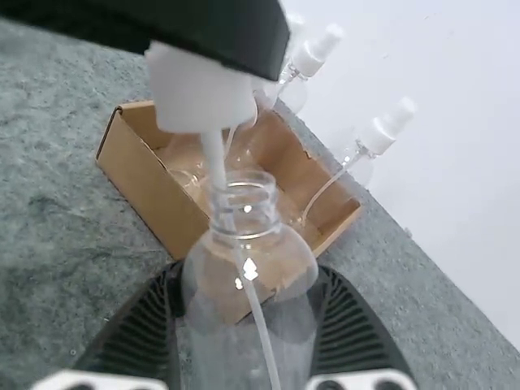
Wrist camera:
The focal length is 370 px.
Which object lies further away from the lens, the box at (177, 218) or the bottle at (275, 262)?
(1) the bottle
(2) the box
(2) the box

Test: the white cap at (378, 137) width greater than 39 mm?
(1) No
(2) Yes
(1) No

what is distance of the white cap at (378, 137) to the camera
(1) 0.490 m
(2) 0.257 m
(2) 0.257 m

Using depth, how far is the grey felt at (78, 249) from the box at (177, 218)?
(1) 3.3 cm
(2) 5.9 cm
(2) 5.9 cm

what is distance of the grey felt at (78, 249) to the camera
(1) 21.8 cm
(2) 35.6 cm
(1) 21.8 cm

